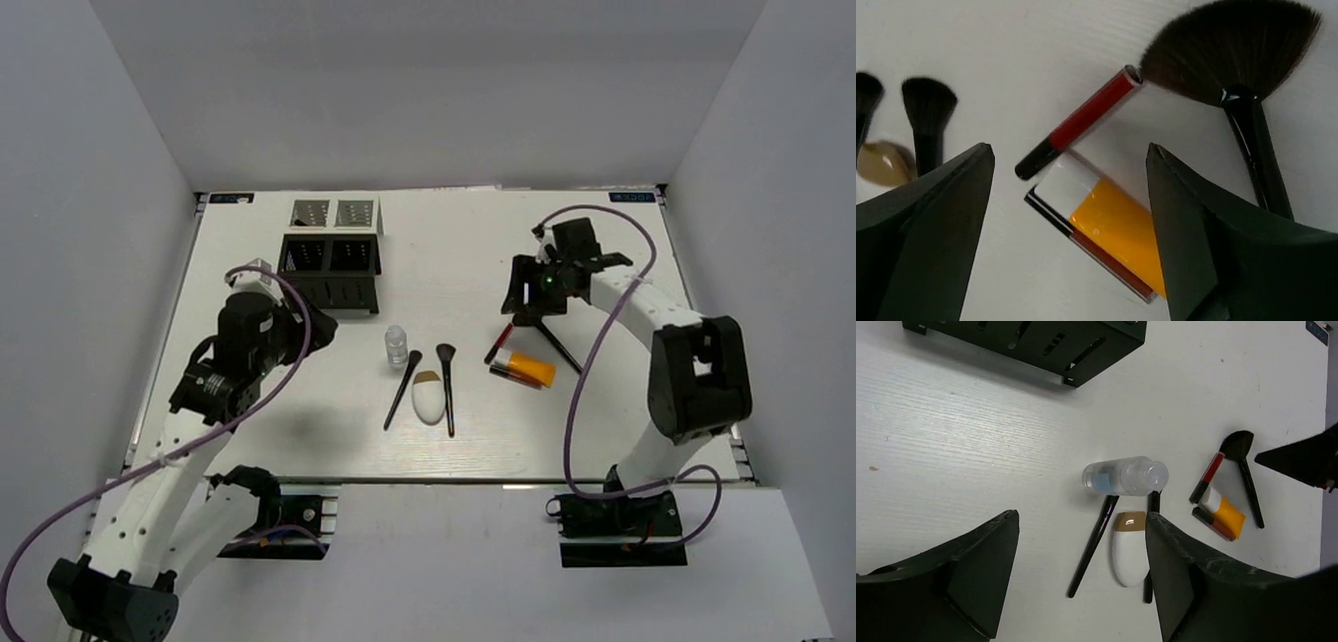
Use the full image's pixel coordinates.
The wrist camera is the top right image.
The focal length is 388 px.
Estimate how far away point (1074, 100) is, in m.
0.225
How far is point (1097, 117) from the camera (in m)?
0.214
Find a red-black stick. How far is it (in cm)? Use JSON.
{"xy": [1081, 119], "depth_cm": 21.8}
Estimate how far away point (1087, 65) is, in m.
0.213
